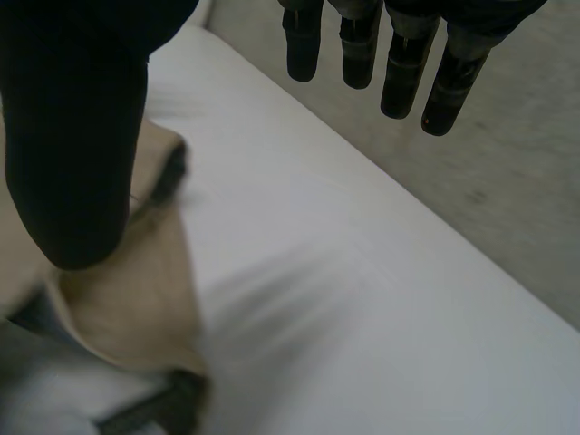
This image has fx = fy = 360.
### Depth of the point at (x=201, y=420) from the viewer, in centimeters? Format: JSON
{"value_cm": 22.0}

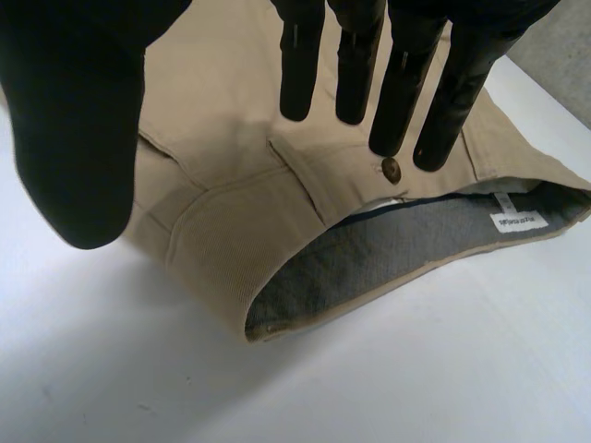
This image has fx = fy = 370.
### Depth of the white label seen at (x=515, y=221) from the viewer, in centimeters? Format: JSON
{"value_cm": 29.3}

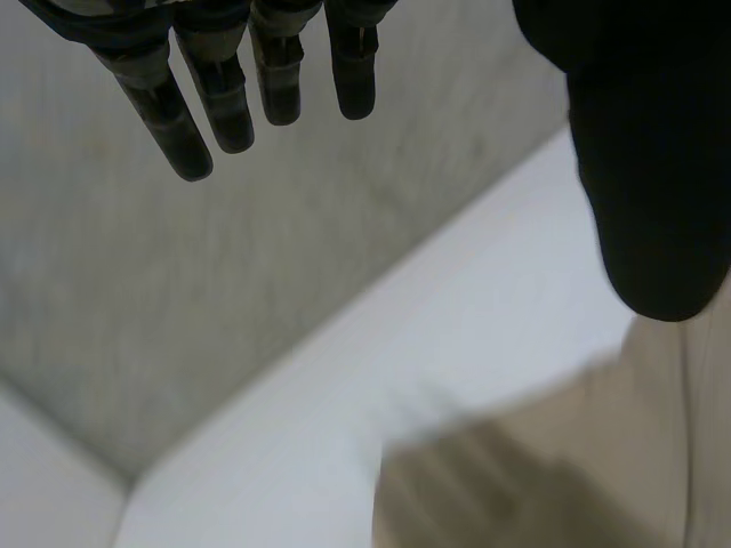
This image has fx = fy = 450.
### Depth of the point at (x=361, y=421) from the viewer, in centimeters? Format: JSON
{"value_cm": 44.5}

